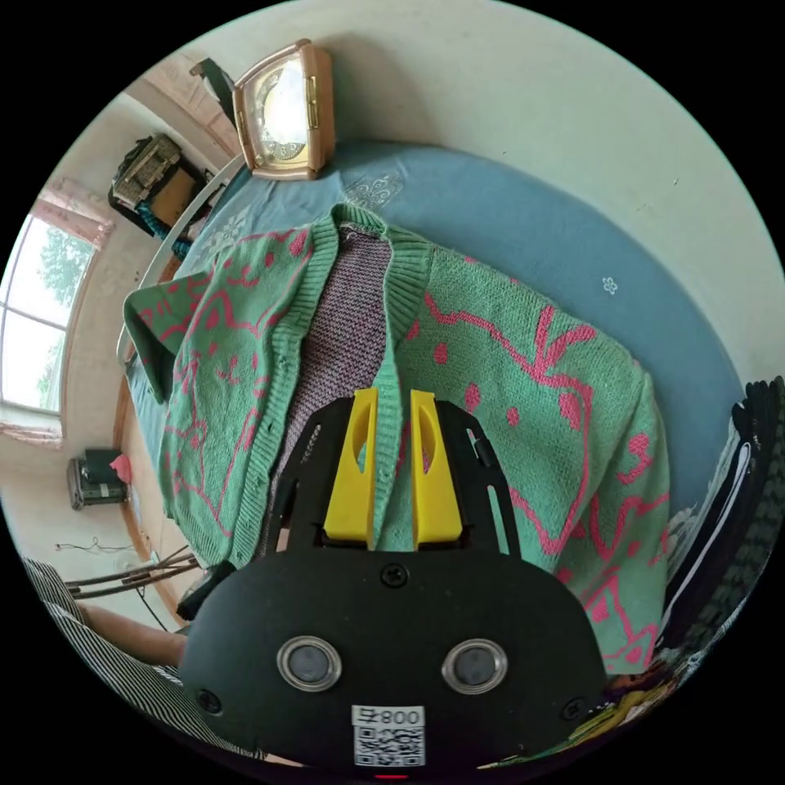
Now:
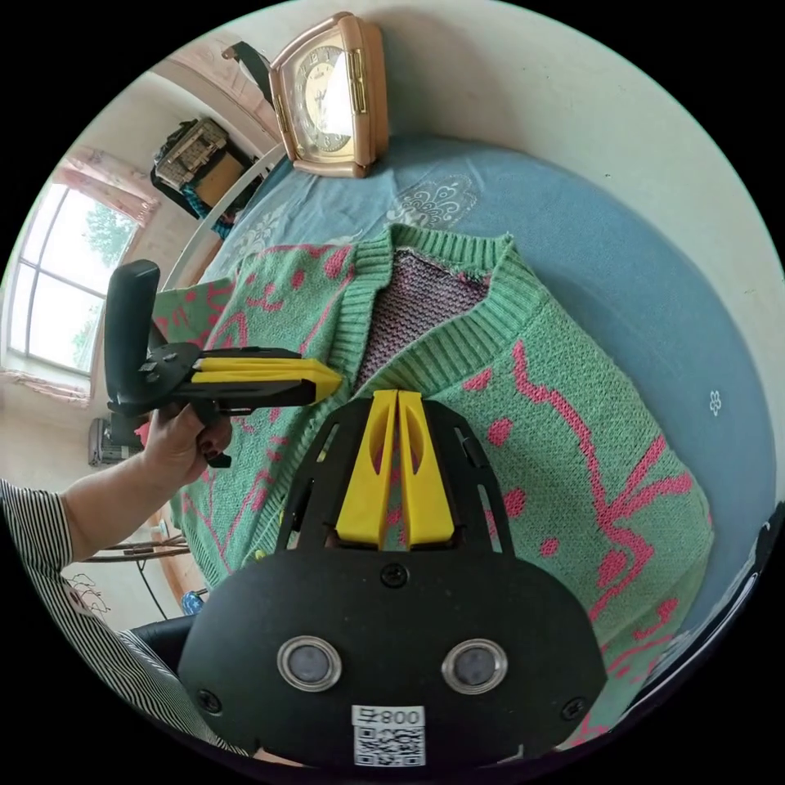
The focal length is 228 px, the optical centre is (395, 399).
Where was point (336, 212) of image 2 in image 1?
[296, 207]
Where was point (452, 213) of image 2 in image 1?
[384, 198]
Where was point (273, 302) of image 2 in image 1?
[251, 279]
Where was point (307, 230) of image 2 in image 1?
[272, 224]
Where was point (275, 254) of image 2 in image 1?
[249, 242]
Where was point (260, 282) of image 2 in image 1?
[237, 265]
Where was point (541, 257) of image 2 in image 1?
[448, 216]
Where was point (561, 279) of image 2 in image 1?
[463, 228]
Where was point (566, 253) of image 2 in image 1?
[467, 211]
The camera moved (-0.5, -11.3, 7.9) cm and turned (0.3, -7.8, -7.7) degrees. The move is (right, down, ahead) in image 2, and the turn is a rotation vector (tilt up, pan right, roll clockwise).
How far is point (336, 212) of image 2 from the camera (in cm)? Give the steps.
Same point in image 1: (296, 207)
Lens distortion: too large to triangulate
Depth by eye ≈ 35.6 cm
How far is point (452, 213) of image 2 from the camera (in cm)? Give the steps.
Same point in image 1: (384, 198)
Lens distortion: too large to triangulate
Depth by eye ≈ 25.7 cm
